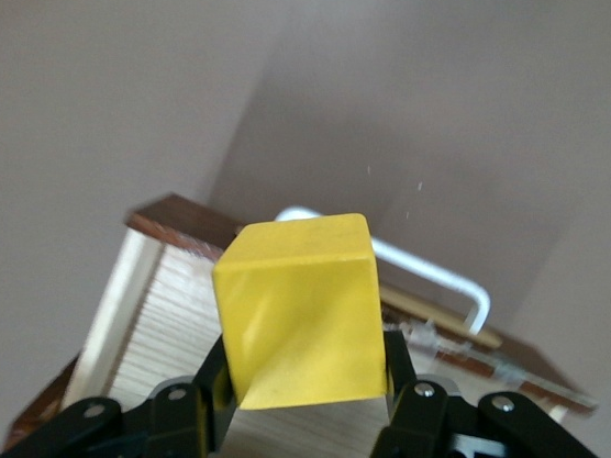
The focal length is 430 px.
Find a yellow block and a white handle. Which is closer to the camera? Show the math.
Yellow block: at (297, 285), depth ≈ 12.0 cm
White handle: at (389, 254), depth ≈ 28.8 cm
Depths: 12.0 < 28.8
Closer: yellow block
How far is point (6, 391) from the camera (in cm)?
45.5
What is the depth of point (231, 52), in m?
0.395
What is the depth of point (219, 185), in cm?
42.2
